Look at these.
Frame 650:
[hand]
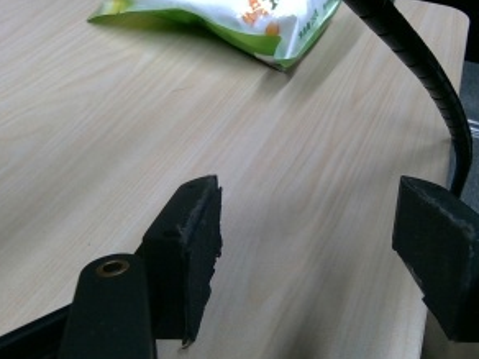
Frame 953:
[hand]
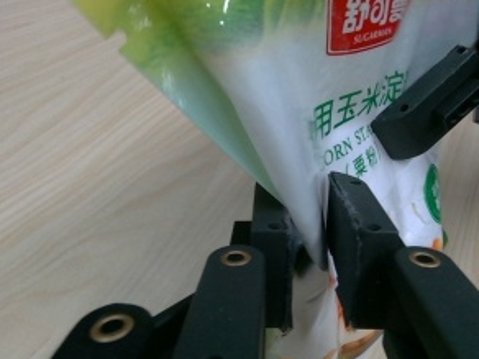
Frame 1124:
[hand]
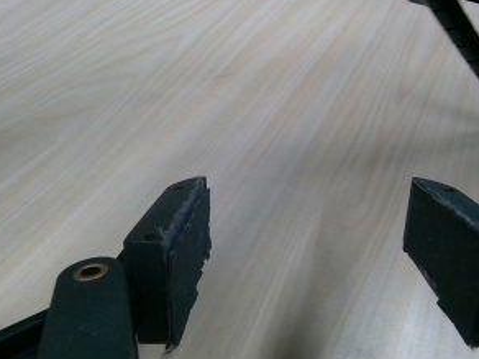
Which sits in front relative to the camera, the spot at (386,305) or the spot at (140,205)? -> It looks like the spot at (386,305) is nearer.
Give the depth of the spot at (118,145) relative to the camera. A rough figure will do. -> Somewhere near 203 millimeters.
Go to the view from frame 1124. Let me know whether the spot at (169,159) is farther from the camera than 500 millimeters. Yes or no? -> no
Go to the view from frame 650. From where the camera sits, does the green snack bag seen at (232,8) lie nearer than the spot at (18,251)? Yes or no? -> no
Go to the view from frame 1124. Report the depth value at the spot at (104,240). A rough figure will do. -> 166 millimeters or so.
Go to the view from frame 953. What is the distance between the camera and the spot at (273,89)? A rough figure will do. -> 77 millimeters or so.
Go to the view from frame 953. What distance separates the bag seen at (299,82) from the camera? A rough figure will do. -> Looks like 81 millimeters.
